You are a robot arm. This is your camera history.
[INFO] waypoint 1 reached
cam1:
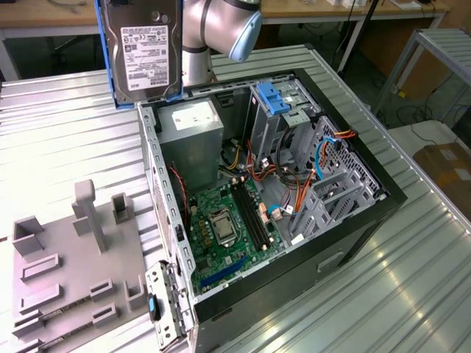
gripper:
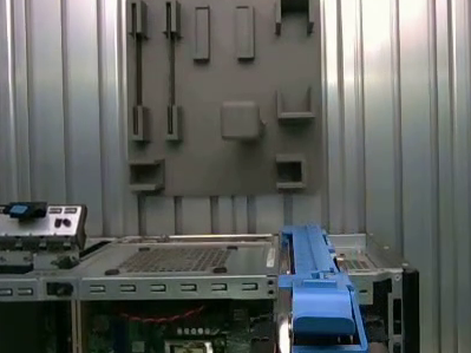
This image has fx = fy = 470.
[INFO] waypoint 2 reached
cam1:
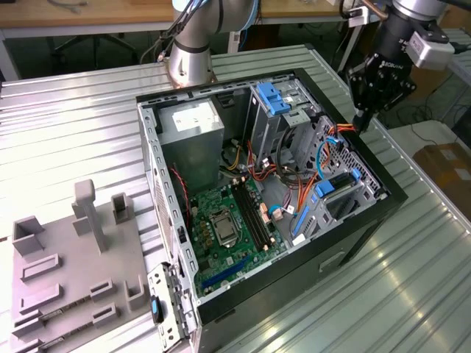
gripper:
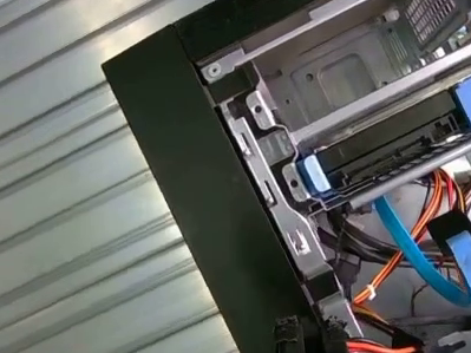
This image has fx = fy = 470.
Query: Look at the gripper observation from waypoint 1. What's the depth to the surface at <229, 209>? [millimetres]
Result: Looks like 510 millimetres.
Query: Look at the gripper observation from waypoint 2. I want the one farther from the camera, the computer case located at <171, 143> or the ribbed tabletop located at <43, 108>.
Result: That's the ribbed tabletop.
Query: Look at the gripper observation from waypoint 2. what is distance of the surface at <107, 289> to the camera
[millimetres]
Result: Approximately 400 millimetres.
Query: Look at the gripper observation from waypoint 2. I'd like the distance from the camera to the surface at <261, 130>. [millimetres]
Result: 210 millimetres from the camera.
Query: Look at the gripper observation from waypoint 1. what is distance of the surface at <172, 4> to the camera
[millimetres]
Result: Estimated at 476 millimetres.
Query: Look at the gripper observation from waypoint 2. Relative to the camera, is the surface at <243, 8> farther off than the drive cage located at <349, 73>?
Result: no
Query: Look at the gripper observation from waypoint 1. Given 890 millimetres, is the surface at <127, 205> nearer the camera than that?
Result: yes
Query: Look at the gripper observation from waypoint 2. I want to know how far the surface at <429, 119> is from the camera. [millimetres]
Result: The depth is 201 millimetres.
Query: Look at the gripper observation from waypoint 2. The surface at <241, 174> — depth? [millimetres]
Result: 195 millimetres from the camera.
